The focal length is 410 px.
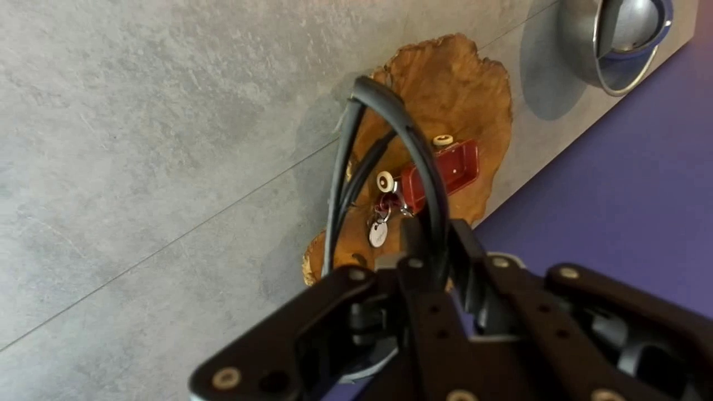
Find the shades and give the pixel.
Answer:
(386, 101)

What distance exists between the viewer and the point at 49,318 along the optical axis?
0.934 feet

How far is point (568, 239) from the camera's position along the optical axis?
1.687 ft

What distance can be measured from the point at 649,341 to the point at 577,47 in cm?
51.1

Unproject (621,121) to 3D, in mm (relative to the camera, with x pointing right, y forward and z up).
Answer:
(427, 666, 132)

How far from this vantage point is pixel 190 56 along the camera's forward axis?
0.294m

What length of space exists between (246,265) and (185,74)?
6.55 inches

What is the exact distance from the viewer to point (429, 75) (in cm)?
38.9

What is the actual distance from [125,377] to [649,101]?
82.2 cm

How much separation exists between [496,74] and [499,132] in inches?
2.83

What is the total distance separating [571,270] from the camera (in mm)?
120

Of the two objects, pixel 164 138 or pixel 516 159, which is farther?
pixel 516 159

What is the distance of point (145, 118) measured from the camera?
288 mm

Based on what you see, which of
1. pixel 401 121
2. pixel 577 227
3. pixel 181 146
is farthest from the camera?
pixel 577 227

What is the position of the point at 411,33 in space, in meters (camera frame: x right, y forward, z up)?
(0.052, 0.405, 0.167)

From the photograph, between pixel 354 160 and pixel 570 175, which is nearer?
pixel 354 160

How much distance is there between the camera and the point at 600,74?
49.9cm

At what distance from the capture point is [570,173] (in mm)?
605
